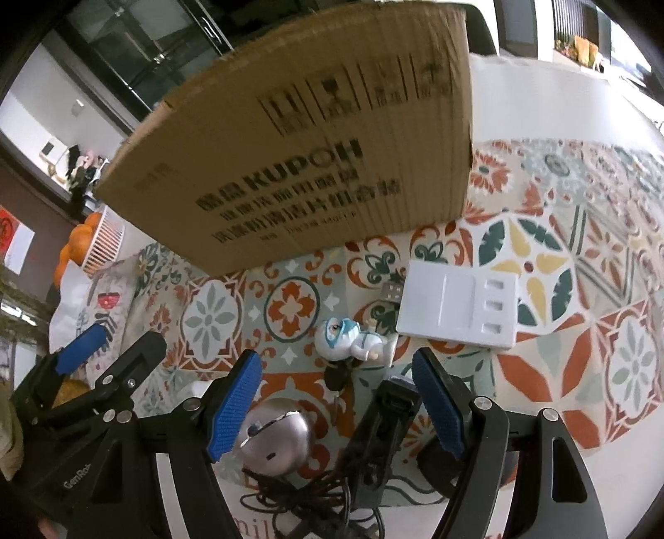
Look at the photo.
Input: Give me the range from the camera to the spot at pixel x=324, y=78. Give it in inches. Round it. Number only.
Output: 3
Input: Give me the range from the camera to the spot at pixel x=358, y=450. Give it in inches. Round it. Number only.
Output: 5
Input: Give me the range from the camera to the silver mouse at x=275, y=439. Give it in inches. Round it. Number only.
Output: 5
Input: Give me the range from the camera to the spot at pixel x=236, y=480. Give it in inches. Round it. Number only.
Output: 6
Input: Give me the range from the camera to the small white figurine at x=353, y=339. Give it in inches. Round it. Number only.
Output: 6
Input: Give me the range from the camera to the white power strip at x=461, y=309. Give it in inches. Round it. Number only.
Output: 5
